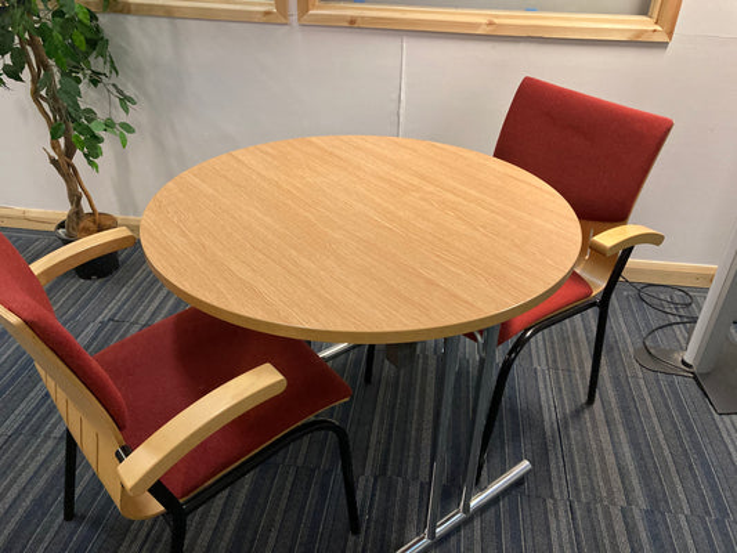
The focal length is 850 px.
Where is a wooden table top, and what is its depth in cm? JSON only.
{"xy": [361, 241], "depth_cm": 163.9}
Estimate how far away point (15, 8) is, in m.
2.145
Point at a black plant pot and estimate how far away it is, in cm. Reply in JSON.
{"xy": [94, 264], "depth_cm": 268.8}
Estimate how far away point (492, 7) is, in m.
2.402
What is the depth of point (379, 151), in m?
1.998
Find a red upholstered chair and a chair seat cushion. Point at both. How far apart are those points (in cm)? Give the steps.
Red upholstered chair: pixel (596, 194), depth ≈ 202.7 cm
Chair seat cushion: pixel (198, 372), depth ≈ 169.3 cm
Gap in the image plane ≈ 96.3 cm
Depth gap = 202.7 - 169.3 = 33.4 cm
Total distance = √(gap in the image plane² + depth gap²) = √(96.3² + 33.4²) = 101.9 cm
